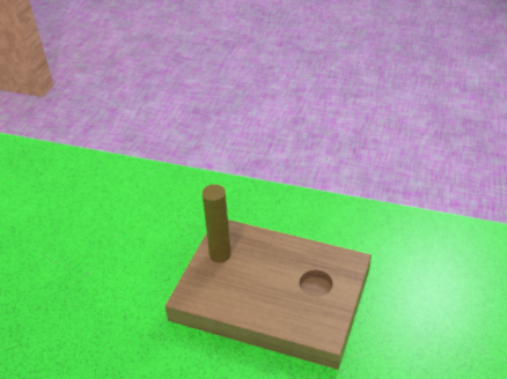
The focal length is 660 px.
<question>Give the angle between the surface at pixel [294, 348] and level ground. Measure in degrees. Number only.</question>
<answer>89</answer>
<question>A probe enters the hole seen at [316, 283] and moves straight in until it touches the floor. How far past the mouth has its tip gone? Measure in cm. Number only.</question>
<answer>0.8</answer>
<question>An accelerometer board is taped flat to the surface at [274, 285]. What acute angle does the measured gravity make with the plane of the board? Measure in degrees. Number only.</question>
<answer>90</answer>
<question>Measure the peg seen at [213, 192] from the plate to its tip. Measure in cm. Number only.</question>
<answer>5.9</answer>
